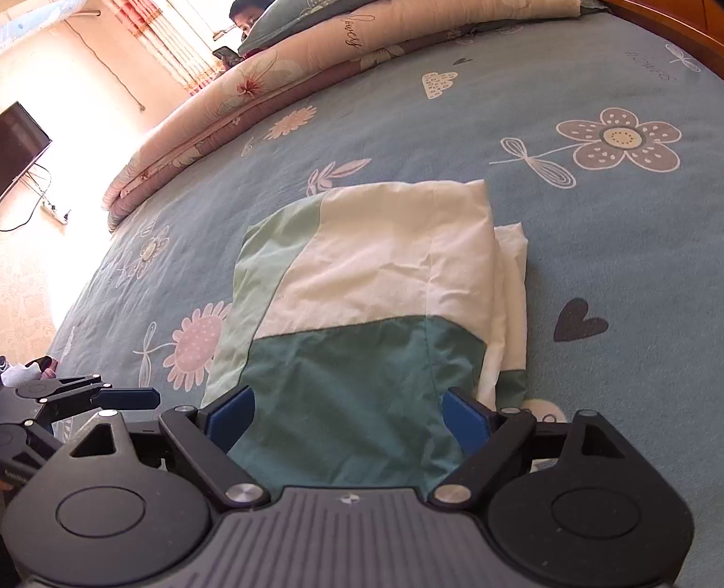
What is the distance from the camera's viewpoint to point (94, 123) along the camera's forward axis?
1680 millimetres

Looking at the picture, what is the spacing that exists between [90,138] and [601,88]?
260.0 centimetres

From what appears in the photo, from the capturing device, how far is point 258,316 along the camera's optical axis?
27.9cm

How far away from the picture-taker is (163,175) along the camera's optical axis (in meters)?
1.114

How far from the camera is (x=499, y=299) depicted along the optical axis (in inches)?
8.99

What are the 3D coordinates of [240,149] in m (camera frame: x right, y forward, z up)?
(-0.327, 0.865, 0.396)

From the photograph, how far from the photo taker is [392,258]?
25.8cm

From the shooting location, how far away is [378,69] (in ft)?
2.522

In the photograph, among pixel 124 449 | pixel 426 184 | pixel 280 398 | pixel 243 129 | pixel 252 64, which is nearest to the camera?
pixel 124 449

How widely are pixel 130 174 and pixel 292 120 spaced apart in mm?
822

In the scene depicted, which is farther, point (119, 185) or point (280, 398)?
point (119, 185)

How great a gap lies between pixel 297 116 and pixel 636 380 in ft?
2.842

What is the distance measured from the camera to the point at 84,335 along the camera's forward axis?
0.722 m

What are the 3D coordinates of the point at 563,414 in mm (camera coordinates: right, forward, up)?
(129, 188, -74)

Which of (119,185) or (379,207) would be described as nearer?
(379,207)

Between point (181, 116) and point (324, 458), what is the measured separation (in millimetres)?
1163

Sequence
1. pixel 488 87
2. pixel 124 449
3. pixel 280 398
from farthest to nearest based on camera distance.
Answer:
pixel 488 87
pixel 280 398
pixel 124 449

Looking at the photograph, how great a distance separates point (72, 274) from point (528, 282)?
2.153m

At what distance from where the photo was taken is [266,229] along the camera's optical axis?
1.155 ft

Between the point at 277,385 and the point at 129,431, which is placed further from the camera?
the point at 277,385

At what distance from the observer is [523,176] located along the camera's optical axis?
324 mm

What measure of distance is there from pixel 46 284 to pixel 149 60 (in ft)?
6.234

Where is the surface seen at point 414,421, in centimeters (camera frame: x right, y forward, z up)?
(3.1, 19.5, -7.4)
